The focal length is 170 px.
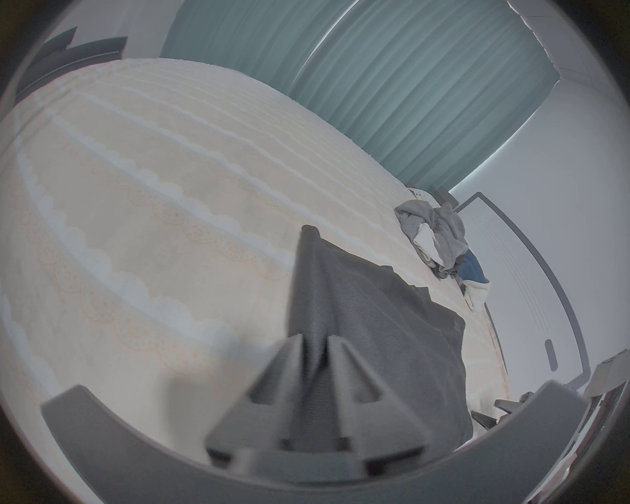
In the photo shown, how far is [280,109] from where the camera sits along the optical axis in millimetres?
461

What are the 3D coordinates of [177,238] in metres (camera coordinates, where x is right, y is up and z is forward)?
(-0.092, 0.009, 0.096)

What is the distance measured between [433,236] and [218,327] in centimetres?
44.7

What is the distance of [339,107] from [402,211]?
4.009 ft

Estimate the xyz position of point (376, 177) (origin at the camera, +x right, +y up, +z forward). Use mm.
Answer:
(242, 293, 612)

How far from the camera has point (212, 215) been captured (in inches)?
4.76

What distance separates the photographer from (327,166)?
13.24 inches

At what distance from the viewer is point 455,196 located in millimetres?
1249

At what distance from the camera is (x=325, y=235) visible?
0.19 metres

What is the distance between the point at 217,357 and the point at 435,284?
421 millimetres

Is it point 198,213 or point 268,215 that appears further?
point 268,215

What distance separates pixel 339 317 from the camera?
0.372 ft

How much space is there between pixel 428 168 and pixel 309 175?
5.336ft

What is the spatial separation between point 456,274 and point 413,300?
1.772 ft

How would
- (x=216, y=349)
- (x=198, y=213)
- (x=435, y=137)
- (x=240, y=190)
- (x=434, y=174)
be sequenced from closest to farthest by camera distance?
1. (x=216, y=349)
2. (x=198, y=213)
3. (x=240, y=190)
4. (x=435, y=137)
5. (x=434, y=174)

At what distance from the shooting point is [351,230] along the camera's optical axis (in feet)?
0.76

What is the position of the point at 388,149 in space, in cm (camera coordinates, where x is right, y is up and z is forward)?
(63.5, 88.3, 126.5)

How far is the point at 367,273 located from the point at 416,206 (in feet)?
1.27

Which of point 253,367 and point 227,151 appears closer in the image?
point 253,367

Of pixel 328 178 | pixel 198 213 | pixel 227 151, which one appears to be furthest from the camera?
pixel 328 178

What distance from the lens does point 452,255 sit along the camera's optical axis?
325 millimetres

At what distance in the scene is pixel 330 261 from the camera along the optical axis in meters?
0.14

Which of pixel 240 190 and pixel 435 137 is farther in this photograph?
pixel 435 137
